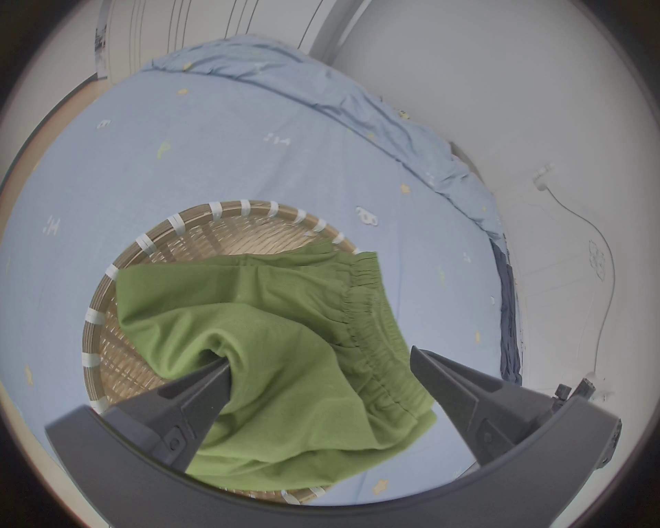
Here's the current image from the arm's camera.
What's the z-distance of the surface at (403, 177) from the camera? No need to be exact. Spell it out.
forty-five centimetres

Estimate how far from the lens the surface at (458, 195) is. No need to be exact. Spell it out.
fifty-five centimetres

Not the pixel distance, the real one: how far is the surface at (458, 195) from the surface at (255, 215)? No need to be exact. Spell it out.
seventy-one centimetres

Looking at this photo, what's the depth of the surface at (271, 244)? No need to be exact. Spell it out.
eighteen centimetres

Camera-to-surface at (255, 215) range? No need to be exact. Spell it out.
sixteen centimetres

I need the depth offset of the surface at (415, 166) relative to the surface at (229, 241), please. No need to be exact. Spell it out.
thirty-two centimetres

